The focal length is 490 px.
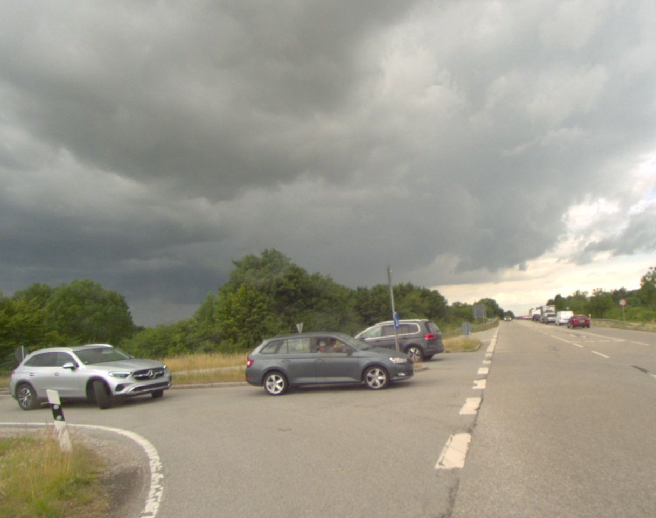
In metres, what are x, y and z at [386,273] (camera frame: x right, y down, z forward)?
(1.95, 0.49, 15.59)

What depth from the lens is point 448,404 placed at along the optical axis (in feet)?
30.0

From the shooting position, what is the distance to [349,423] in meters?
8.14

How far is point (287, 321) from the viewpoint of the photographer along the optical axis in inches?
1762

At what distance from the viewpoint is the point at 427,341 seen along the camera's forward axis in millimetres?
17698

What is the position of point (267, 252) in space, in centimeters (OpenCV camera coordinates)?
(-539, -38, 4804)

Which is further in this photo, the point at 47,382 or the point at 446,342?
the point at 446,342

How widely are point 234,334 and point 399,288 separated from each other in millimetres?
29908

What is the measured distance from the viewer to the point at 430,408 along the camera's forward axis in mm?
8879

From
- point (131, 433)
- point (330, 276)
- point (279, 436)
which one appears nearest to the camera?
point (279, 436)

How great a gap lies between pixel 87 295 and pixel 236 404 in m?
37.5

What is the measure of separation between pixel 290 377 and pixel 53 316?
38.7 metres

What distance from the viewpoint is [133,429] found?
976 cm

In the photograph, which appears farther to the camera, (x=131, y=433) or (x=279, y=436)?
(x=131, y=433)

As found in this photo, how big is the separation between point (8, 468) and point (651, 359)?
16973mm

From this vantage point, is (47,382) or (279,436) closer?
(279,436)

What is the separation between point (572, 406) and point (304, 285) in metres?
39.0

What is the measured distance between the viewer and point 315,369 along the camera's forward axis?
11557 millimetres

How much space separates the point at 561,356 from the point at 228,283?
36.3 m

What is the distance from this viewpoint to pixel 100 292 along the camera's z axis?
149 feet

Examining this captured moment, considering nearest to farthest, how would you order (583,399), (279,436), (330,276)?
(279,436) < (583,399) < (330,276)

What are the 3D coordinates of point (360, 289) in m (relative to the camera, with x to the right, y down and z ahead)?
(3.84, 3.50, 53.88)

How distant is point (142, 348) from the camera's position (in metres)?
40.6
